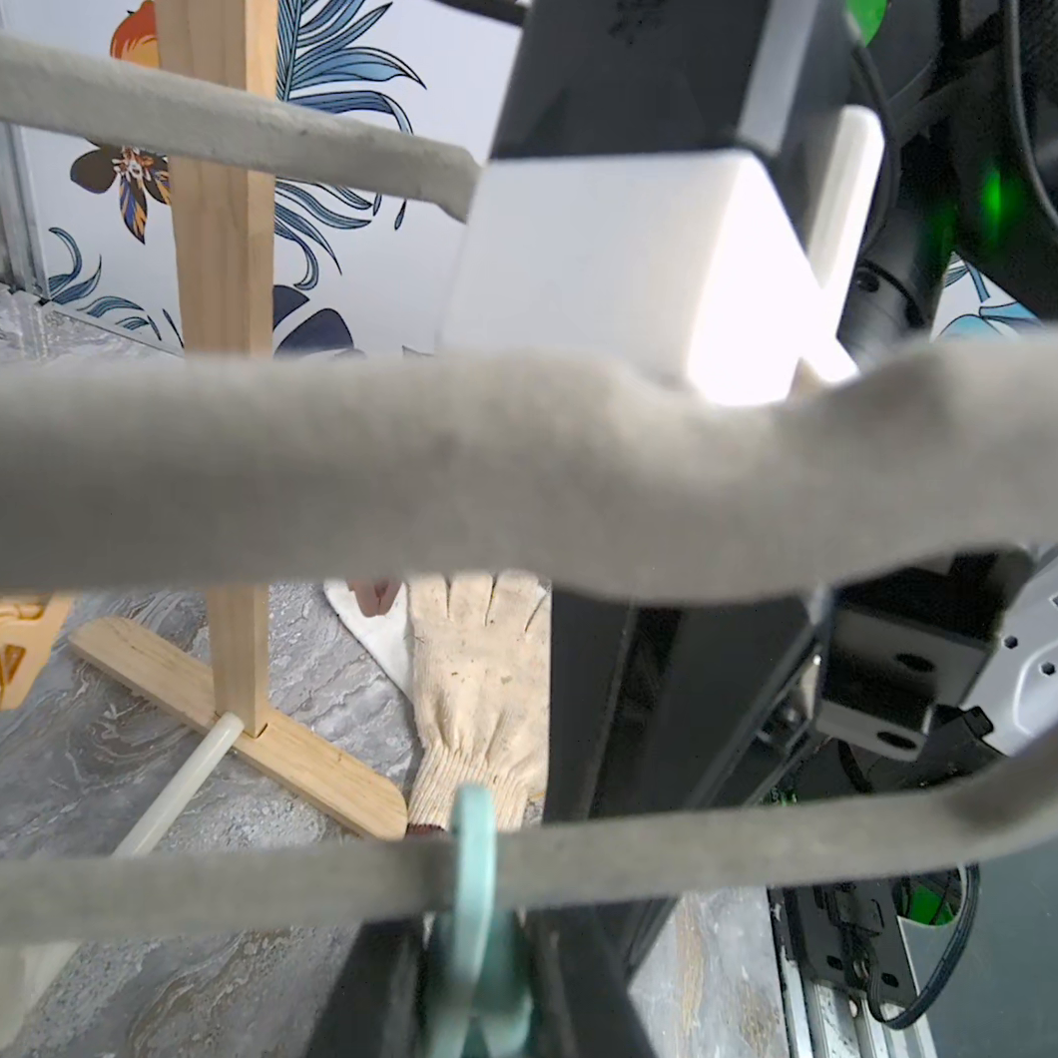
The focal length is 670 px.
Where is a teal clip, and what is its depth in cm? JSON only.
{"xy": [474, 1047], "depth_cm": 8.4}
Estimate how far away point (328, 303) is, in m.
0.644
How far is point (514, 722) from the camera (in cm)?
44.1
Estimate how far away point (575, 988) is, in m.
0.069
